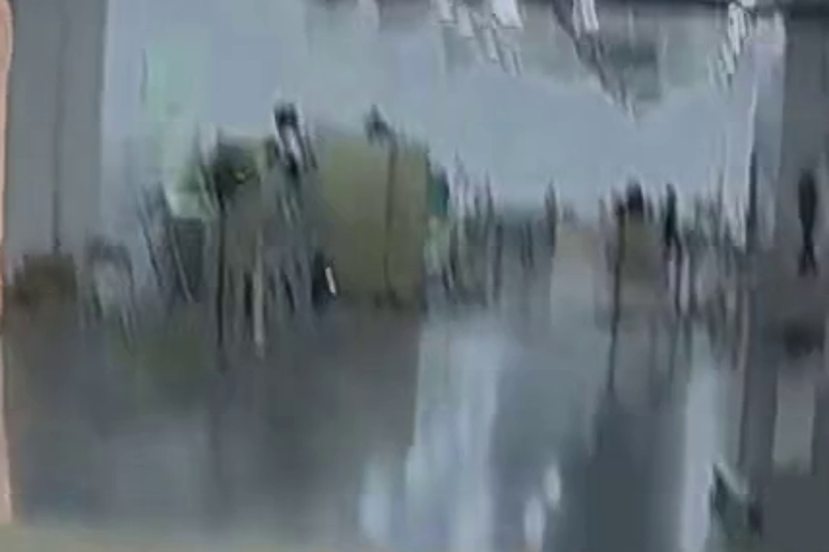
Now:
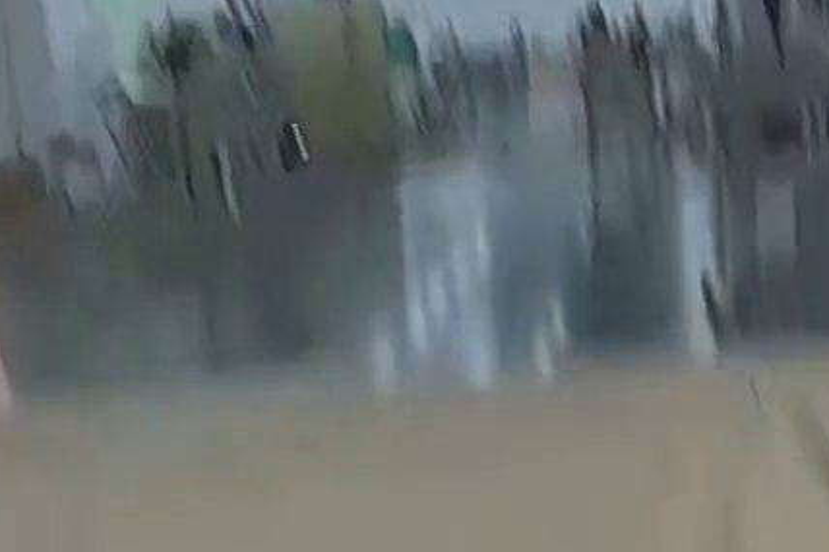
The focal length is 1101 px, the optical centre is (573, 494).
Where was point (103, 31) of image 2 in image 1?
[154, 140]
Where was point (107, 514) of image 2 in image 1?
out of view
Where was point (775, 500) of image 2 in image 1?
out of view
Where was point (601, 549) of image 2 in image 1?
out of view
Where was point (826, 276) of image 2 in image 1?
out of view
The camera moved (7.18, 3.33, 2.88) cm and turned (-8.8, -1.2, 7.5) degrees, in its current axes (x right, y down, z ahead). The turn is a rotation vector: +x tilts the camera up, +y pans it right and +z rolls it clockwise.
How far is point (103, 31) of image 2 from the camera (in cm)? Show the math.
In image 1: (154, 140)
Lens distortion: too large to triangulate
Estimated depth: about 639.7 cm
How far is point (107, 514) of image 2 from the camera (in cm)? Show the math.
In image 1: out of view, so can't triangulate
Estimated depth: about 83.6 cm
